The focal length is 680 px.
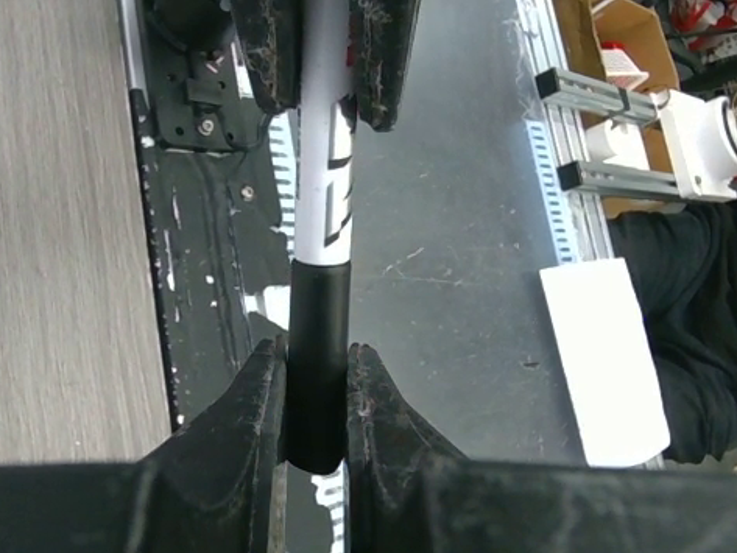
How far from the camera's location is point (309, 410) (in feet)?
0.404

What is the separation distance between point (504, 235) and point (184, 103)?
0.360 meters

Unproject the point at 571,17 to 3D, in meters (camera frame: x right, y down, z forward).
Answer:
(0.546, -0.702, 1.860)

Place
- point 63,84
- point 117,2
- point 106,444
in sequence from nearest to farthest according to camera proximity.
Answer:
point 106,444
point 63,84
point 117,2

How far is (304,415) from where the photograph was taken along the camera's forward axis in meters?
0.123

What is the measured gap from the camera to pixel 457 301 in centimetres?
61.9

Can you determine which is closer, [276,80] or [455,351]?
[276,80]

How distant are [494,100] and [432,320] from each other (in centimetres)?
28.8

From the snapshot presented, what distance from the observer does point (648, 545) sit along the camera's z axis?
0.032 m

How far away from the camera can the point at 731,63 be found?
338.8 centimetres

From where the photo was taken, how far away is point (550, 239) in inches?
29.59

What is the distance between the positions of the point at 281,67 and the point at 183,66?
0.401 m

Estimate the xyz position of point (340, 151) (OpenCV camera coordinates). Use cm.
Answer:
(-0.5, -2.0, 11.0)

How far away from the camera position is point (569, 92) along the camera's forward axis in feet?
2.685

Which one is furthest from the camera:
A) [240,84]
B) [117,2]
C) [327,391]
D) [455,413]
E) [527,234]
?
[527,234]

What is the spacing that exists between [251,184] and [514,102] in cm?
39.7

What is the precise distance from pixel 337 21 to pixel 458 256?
54.2 centimetres

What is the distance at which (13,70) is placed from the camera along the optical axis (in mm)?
395

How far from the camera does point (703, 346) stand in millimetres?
1006

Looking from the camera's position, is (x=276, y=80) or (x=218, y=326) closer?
(x=276, y=80)

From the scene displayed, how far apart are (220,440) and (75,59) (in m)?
0.411

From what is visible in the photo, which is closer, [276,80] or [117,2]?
[276,80]

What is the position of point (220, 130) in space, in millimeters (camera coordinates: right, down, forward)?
(-107, -105, 479)
